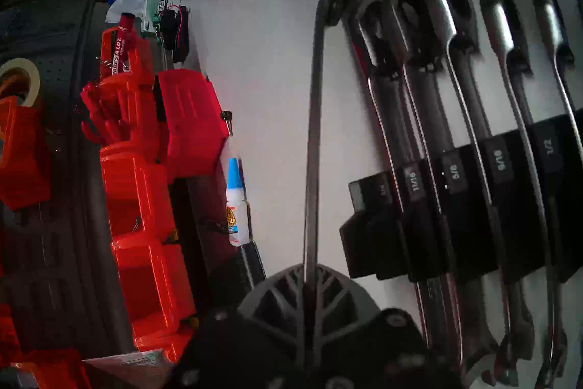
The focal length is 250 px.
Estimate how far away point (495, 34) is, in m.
0.08
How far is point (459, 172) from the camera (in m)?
0.10
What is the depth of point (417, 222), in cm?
11.3
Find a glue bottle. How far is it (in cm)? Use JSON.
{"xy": [236, 205], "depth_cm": 29.7}
